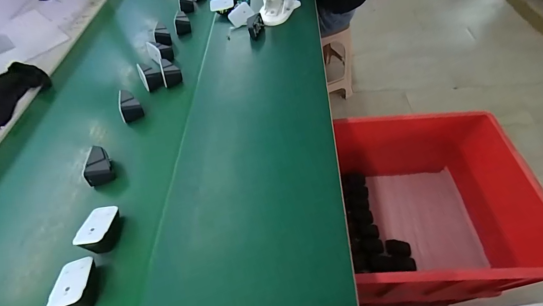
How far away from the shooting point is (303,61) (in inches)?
26.43

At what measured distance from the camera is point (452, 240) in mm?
801

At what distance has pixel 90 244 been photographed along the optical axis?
0.41 meters

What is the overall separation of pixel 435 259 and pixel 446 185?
26.1 cm

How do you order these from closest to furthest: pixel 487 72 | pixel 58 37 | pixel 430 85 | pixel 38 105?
pixel 38 105 < pixel 58 37 < pixel 487 72 < pixel 430 85

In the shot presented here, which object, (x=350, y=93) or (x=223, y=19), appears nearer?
(x=223, y=19)

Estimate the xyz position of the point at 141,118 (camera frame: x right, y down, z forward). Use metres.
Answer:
(-0.280, -0.074, 0.601)

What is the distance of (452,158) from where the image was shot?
2.903 feet

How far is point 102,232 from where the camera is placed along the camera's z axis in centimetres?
41.8

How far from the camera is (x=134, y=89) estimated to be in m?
0.66

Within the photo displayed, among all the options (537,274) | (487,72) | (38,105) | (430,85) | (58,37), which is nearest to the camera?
(537,274)

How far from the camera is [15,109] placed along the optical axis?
2.059ft

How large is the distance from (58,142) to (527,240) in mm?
1080

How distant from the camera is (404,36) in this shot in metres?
1.86

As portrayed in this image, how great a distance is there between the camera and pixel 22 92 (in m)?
0.66

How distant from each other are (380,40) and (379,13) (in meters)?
0.21

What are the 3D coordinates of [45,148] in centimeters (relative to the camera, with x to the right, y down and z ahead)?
(-47.6, -1.1, 59.5)

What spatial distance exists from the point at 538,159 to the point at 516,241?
37.43 inches

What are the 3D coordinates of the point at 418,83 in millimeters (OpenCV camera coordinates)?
(973, -461, 1779)

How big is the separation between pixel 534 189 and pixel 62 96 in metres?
1.12

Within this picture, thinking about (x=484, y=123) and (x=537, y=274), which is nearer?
(x=537, y=274)

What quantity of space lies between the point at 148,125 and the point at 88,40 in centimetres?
45.6
